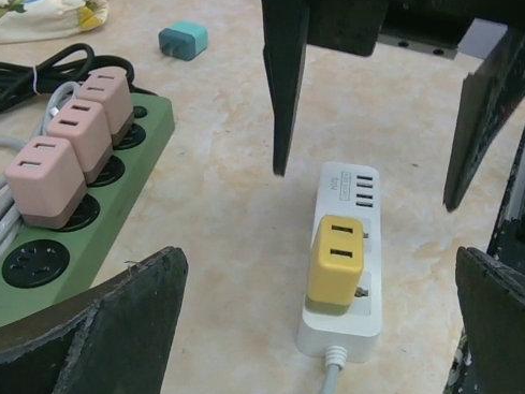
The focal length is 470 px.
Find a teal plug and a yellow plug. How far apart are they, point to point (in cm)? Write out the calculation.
Teal plug: pixel (183, 38), depth: about 52.7 cm
Yellow plug: pixel (338, 247), depth: about 25.6 cm
Gap in the image plane: about 26.7 cm
Depth gap = 52.7 - 25.6 = 27.1 cm
Total distance = sqrt(gap in the image plane^2 + depth gap^2) = sqrt(26.7^2 + 27.1^2) = 38.0 cm
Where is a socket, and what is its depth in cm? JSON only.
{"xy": [2, 303], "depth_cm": 25.8}
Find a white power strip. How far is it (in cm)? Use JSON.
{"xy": [350, 181], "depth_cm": 36.7}
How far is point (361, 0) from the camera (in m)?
0.215
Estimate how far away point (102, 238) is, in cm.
31.5
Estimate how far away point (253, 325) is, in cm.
30.0
